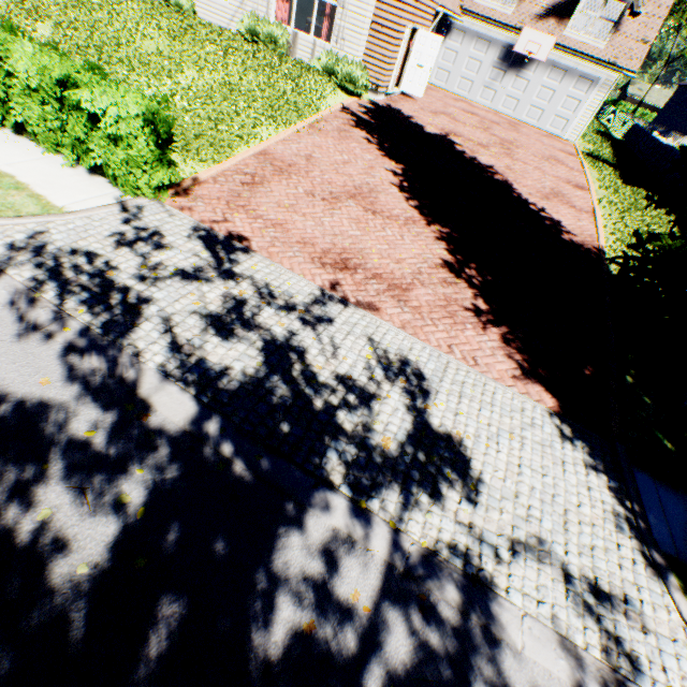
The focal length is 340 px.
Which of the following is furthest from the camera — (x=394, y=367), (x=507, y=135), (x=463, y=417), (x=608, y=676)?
(x=507, y=135)

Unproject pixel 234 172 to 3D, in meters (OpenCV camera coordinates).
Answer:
(-2.73, -4.30, 8.62)

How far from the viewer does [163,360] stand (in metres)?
4.62

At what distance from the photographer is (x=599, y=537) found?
178 inches

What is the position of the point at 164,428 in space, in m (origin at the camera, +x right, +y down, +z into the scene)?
(-2.09, 1.00, 4.02)

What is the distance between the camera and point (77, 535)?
316cm

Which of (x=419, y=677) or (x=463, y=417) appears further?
(x=463, y=417)

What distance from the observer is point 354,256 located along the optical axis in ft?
24.8

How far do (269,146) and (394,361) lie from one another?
776cm

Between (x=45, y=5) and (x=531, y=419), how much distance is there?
20.7 m

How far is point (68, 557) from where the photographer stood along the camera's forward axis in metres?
3.04

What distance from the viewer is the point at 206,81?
38.2ft

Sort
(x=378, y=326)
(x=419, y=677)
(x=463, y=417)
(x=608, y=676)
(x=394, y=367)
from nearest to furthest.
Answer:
(x=419, y=677), (x=608, y=676), (x=463, y=417), (x=394, y=367), (x=378, y=326)

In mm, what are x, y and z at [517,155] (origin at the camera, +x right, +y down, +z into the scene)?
(7347, -7935, 14469)

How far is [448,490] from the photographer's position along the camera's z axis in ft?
14.5

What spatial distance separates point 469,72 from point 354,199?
58.0 ft

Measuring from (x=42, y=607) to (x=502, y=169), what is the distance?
15555 millimetres

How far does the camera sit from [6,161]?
6.64 m

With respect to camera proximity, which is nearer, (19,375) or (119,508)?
(119,508)

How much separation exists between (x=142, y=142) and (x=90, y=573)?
6693 millimetres

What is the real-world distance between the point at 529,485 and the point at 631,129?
3663 cm

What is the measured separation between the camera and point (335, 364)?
5344 mm

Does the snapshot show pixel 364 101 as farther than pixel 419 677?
Yes
